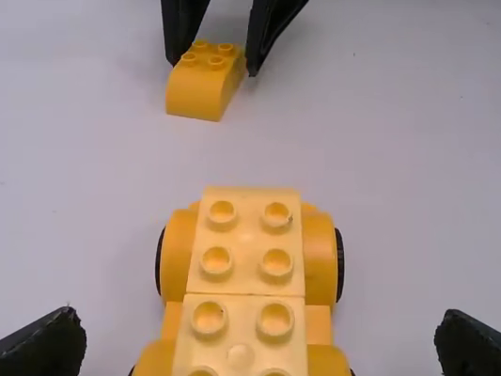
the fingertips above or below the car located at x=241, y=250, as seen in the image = below
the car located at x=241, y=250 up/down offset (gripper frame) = 1.4 cm up
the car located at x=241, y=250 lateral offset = 0.5 cm to the left
